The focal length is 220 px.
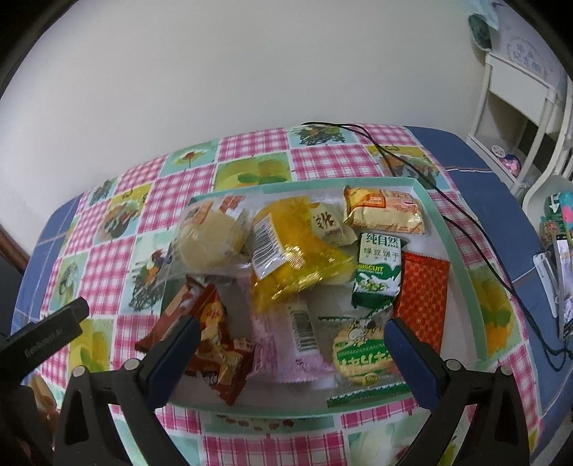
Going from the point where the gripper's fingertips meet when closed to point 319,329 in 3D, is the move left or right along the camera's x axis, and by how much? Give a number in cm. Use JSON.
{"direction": "right", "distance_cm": 2.3}

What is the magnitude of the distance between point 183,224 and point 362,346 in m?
0.165

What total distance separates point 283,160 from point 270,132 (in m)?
0.102

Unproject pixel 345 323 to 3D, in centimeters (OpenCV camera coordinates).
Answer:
(4.5, 5.8, 17.0)

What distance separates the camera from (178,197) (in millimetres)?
294

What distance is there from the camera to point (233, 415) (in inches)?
4.81

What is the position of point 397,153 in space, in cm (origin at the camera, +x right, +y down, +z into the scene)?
(17.9, -16.6, 31.0)

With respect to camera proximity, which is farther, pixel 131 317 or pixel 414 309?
pixel 131 317

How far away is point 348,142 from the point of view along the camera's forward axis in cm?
33.1

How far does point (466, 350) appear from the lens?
144 mm

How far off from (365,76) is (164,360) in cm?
49.3

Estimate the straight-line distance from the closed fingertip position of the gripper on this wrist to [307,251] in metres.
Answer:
0.039

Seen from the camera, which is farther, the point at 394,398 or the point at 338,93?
the point at 338,93

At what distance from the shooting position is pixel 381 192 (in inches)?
8.34

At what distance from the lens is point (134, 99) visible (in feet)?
0.901

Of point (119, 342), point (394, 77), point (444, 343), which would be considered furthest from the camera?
point (394, 77)

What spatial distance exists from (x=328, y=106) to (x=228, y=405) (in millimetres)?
480

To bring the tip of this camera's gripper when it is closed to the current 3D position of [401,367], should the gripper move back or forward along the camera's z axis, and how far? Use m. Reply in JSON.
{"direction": "back", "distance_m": 0.050}

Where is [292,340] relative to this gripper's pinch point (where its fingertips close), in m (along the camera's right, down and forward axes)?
(0.000, 0.024, 0.013)

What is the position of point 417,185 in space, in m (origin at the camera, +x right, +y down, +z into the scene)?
(0.160, -0.085, 0.236)

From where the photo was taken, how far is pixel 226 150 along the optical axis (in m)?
0.347

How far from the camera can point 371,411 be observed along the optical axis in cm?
13.8

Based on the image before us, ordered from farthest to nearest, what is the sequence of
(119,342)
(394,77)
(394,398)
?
(394,77) → (119,342) → (394,398)

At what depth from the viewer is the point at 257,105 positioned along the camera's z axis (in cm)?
34.5

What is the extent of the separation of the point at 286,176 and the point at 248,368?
24.0 cm

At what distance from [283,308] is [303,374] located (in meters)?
0.052

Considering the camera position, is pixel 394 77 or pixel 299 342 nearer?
pixel 299 342
